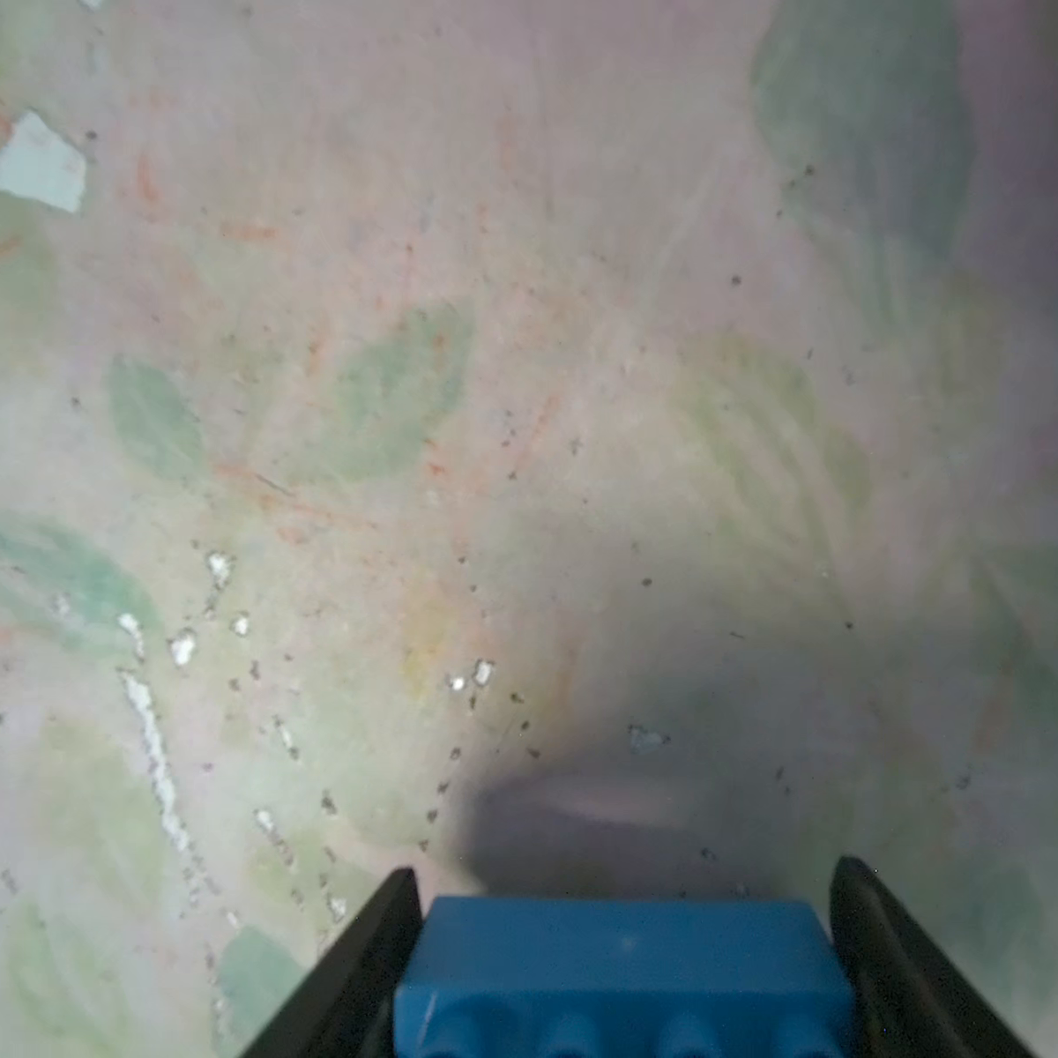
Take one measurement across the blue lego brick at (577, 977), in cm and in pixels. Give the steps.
Actual size ≈ 5.9 cm
Opposite edges: (403, 977), (844, 977)
Size in the image = 844 − 403 = 441 px
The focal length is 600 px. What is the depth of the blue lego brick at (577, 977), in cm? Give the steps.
Distance from the camera = focal length × actual size ÷ size in the image = 600 × 5.9 ÷ 441 = 8.0 cm
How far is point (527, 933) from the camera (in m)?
0.085
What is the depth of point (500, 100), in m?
0.088
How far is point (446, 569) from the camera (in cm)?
9.9
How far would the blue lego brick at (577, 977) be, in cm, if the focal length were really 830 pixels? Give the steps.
Distance from the camera = focal length × actual size ÷ size in the image = 830 × 5.9 ÷ 441 = 11.1 cm
